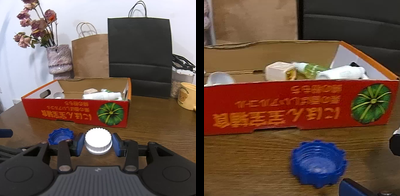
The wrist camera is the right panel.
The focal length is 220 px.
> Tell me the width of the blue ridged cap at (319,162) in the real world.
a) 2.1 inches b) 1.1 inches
a)
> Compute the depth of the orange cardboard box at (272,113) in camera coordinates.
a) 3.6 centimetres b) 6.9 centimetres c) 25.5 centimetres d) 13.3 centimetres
c)
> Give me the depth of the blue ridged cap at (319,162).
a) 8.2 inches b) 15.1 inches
a)
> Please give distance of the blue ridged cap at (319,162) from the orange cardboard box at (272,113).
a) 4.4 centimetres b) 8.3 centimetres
b)
